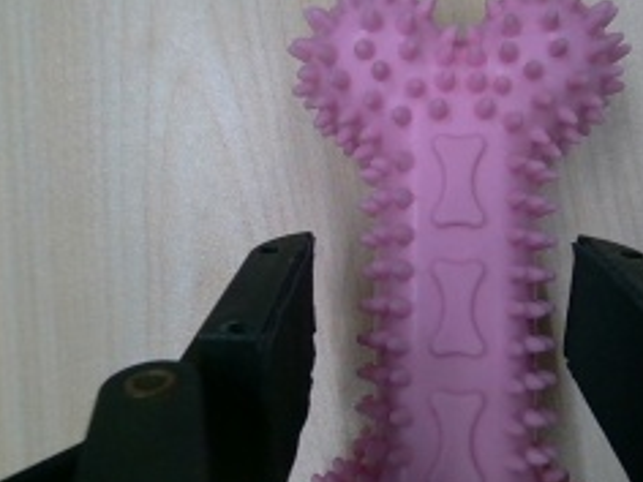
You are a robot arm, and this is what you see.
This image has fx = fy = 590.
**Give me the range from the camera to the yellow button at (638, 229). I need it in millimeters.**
I can't see the yellow button here.

**What's the range from the camera to the surface at (252, 227)? I need it in millimeters.**
129 mm

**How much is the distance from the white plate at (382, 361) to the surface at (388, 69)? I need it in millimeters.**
I can't answer that: there isn't a white plate in the photo.

**Locate a pink spiked rubber bone and estimate the distance from the camera (millimeters).**
(459, 262), 94 mm

